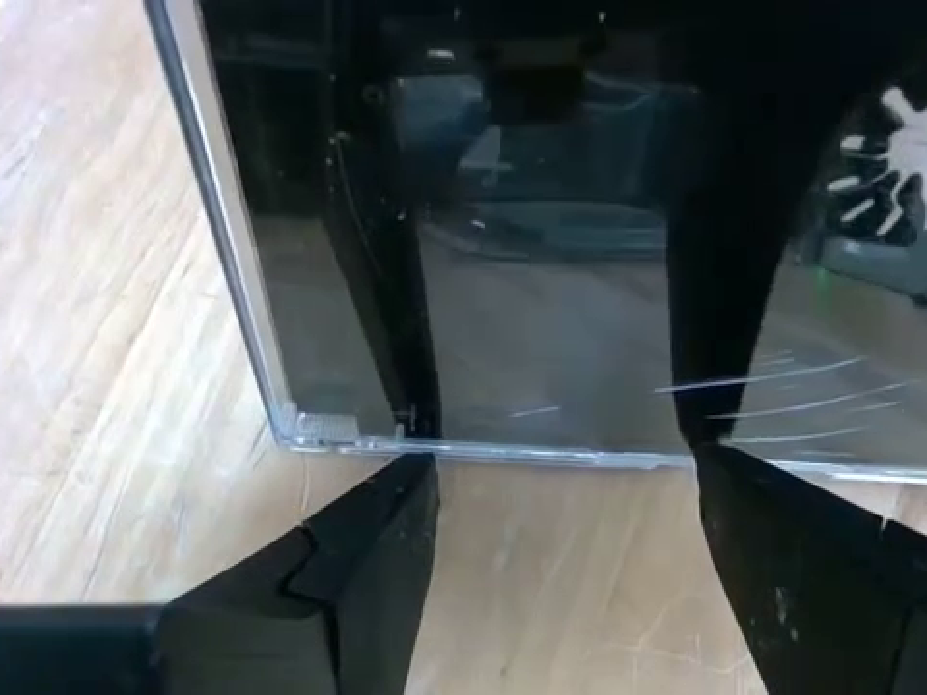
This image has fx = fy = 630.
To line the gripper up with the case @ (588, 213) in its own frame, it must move 5cm up.
